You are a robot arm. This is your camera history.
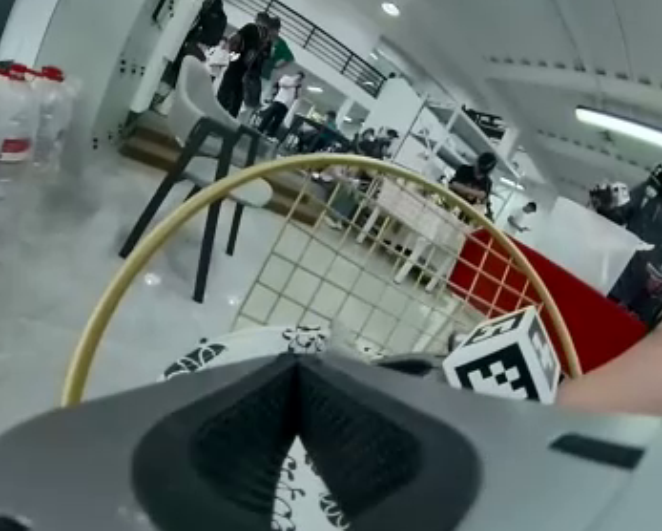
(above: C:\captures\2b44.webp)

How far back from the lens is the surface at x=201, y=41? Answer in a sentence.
It's about 90.8 inches away.
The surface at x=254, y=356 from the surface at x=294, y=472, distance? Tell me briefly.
Somewhere around 4.6 inches.
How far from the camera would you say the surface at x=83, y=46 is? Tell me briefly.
Somewhere near 32.9 inches.
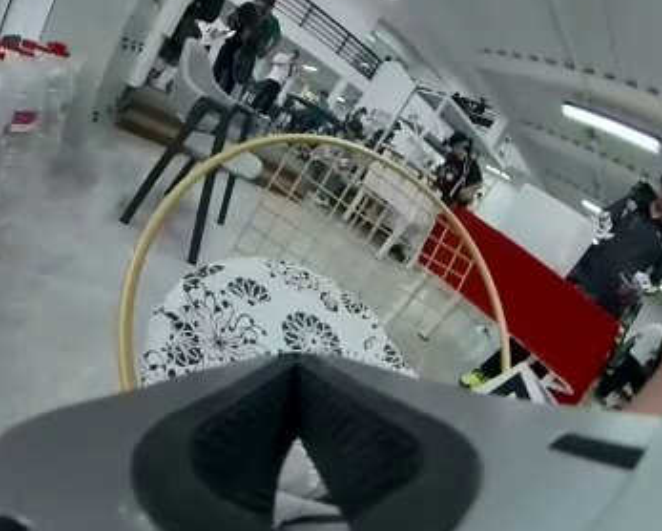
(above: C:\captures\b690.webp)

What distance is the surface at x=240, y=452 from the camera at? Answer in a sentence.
The surface at x=240, y=452 sits about 3.2 inches away.
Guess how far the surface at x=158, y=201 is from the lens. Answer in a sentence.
The depth is 52.1 inches.
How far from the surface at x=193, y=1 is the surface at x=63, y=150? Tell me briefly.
Looks like 92.6 inches.
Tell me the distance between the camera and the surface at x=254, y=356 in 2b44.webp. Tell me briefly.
Close to 11.2 inches.
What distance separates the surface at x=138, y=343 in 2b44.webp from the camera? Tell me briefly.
29.1 inches or so.
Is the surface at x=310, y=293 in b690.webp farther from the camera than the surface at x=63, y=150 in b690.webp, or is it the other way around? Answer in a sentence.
The surface at x=63, y=150 in b690.webp is further.
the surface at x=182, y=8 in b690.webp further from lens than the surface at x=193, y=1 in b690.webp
no
